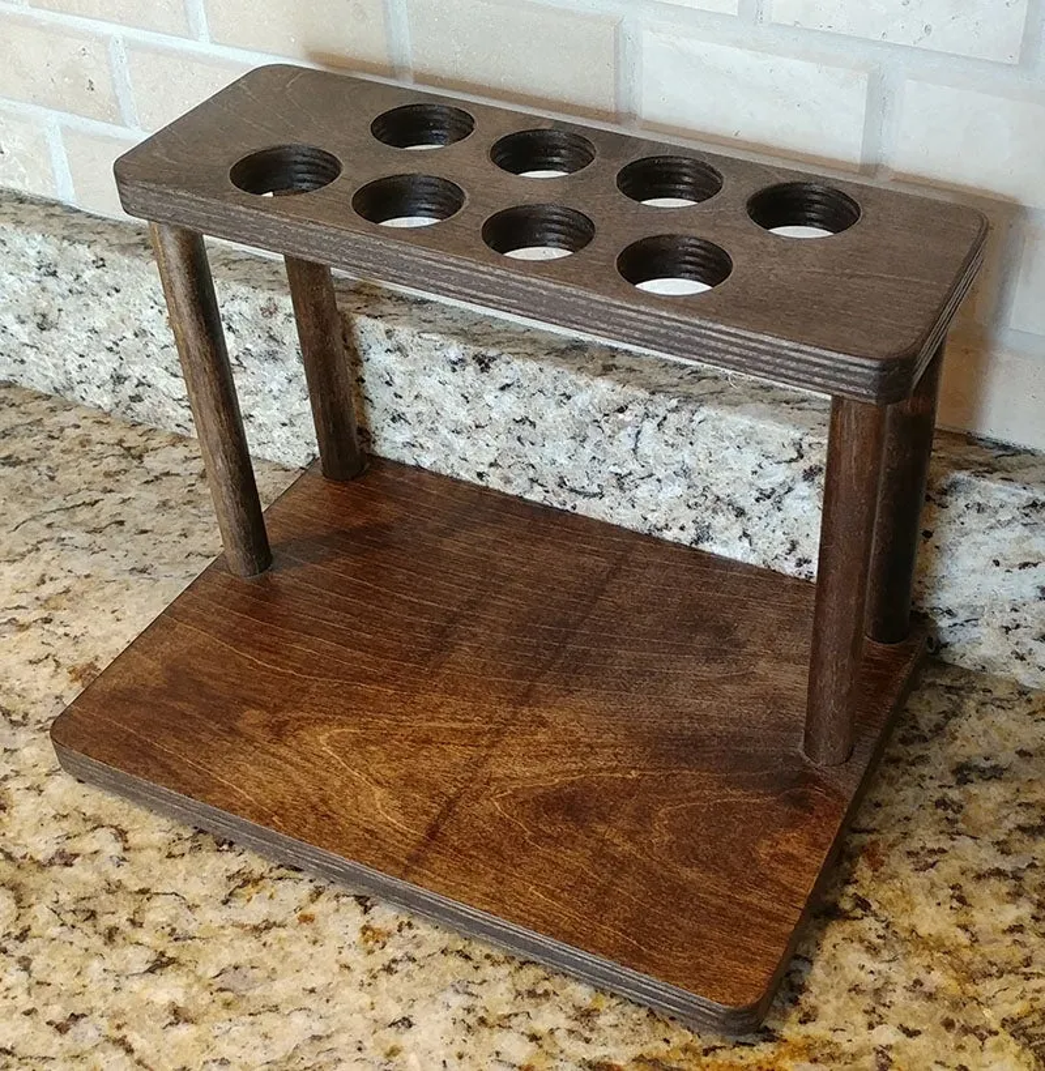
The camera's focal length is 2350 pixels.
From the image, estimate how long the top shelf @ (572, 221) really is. My estimate is 293 mm.
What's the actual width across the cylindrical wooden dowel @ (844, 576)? Roughly 16 mm.
